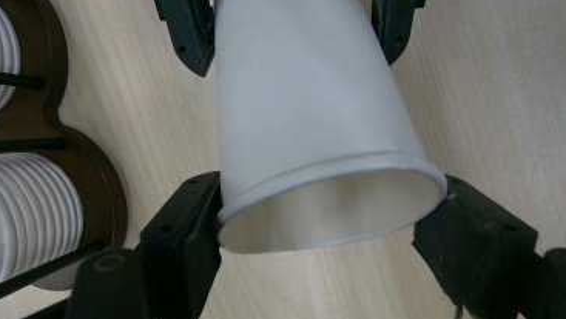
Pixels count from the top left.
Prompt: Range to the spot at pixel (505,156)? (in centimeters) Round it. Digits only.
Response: 15

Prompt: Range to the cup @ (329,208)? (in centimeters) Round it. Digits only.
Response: 10

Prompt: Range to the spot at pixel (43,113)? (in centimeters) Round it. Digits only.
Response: 20

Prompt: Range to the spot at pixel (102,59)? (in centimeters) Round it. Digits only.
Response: 20

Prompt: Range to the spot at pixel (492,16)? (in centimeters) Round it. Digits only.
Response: 15

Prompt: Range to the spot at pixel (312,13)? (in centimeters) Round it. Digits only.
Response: 8

